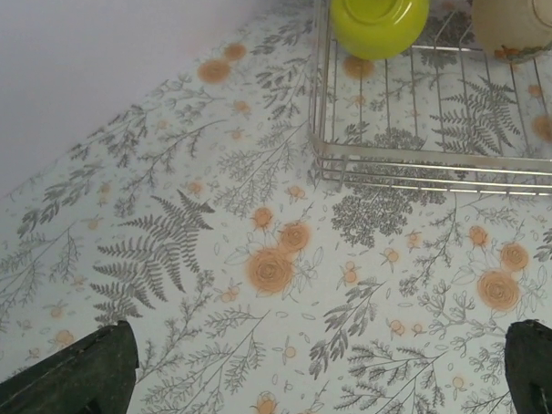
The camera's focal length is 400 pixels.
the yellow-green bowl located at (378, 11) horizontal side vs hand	Right
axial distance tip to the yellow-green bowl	38.2 cm
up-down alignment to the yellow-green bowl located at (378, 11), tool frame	Up: 7.9 cm
